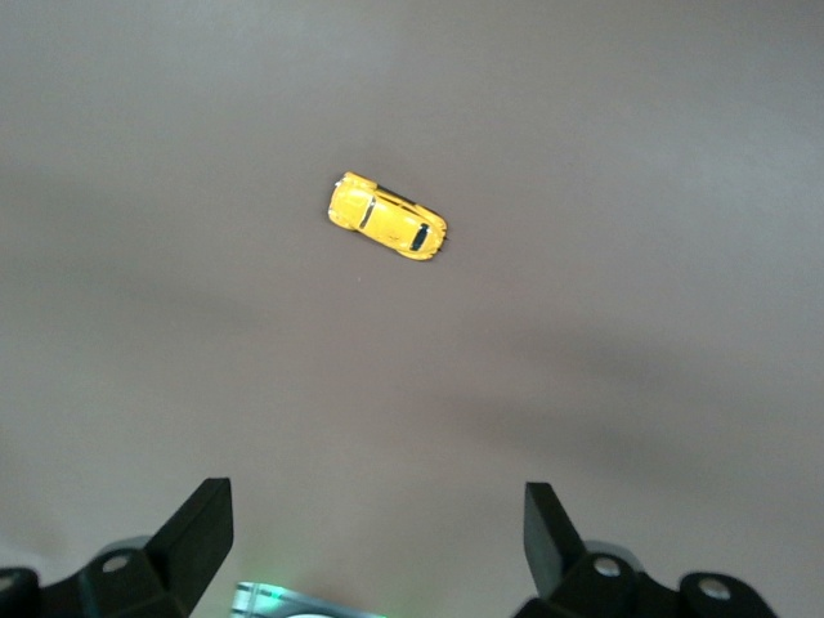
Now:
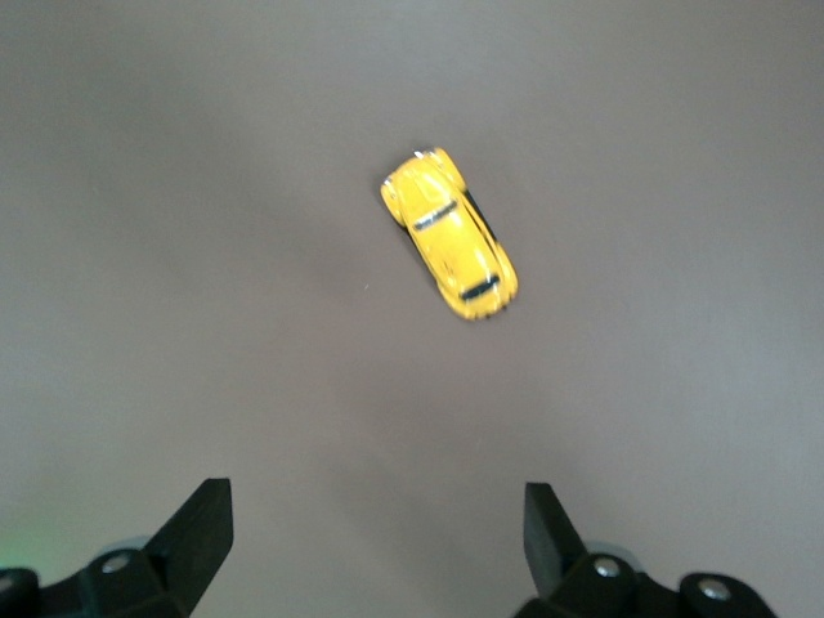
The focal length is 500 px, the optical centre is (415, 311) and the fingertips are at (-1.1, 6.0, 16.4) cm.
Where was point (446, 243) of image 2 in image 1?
[382, 224]
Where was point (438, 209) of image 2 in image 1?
[366, 208]
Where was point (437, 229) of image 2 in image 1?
[372, 220]
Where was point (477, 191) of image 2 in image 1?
[384, 180]
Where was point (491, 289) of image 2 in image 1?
[427, 233]
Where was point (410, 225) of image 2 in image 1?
[358, 227]
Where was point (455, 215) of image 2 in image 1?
[378, 205]
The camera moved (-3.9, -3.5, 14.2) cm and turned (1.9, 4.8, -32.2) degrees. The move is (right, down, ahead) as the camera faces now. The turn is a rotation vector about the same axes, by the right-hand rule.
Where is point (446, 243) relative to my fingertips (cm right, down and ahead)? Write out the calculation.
Same point in image 1: (382, 224)
Lens distortion: small
Without the rotation = (382, 224) rotated by (-1.9, -4.8, 32.2) degrees = (389, 224)
Shift in x = 389 - 446 = -57 px
Pixels from centre = 389 - 415 = -26 px
Depth = (focal length × move right - pixels from centre × move ahead) / shift = (500 × (-3.9) - (-26) × 14.2) / (-57) = (-1950 - (-369.2)) / (-57) = -1580.8 / (-57) = 27.7 cm
Right of the camera = (x - centre x) × depth / focal length = (446 - 415) × 27.7 / 500 = 1.7 cm
Down from the camera = (y - centre y) × depth / focal length = (243 - 311) × 27.7 / 500 = -3.8 cm
From the fingertips = (right, down, depth) - fingertips = (1.7, -3.8, 27.7) - (-1.1, 6.0, 16.4) = (2.8, -9.8, 11.3) cm
Would closing now pinch that exact spot? no
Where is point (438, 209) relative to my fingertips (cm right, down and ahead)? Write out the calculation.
Same point in image 1: (366, 208)
Lens distortion: small
Without the rotation = (366, 208) rotated by (-1.9, -4.8, 32.2) degrees = (384, 202)
Shift in x = 384 - 438 = -54 px
Pixels from centre = 384 - 415 = -31 px
Depth = (focal length × move right - pixels from centre × move ahead) / shift = (500 × (-3.9) - (-31) × 14.2) / (-54) = (-1950 - (-440.2)) / (-54) = -1509.8 / (-54) = 28.0 cm
Right of the camera = (x - centre x) × depth / focal length = (438 - 415) × 28.0 / 500 = 1.3 cm
Down from the camera = (y - centre y) × depth / focal length = (209 - 311) × 28.0 / 500 = -5.7 cm
From the fingertips = (right, down, depth) - fingertips = (1.3, -5.7, 28.0) - (-1.1, 6.0, 16.4) = (2.4, -11.7, 11.6) cm
Would closing now pinch that exact spot? no
